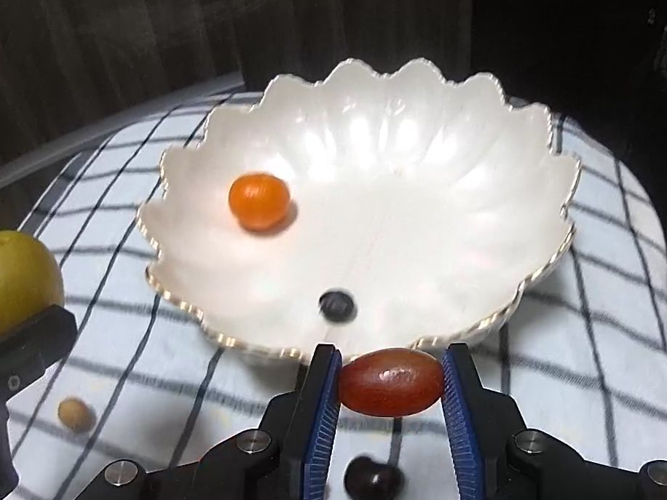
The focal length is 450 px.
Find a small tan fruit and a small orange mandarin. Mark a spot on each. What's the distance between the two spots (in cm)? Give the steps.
Small tan fruit: at (75, 414), depth ≈ 21.1 cm
Small orange mandarin: at (258, 201), depth ≈ 30.5 cm
Gap across the image ≈ 16.8 cm
Depth gap = 30.5 - 21.1 = 9.4 cm
Straight-line distance = sqrt(gap across the image^2 + depth gap^2) = sqrt(16.8^2 + 9.4^2) = 19.3 cm
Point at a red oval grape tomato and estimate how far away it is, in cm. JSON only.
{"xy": [389, 381], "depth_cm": 11.2}
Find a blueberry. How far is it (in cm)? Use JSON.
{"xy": [337, 305], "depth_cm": 26.1}
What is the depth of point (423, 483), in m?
0.200
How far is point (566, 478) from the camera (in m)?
0.066
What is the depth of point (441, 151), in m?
0.359
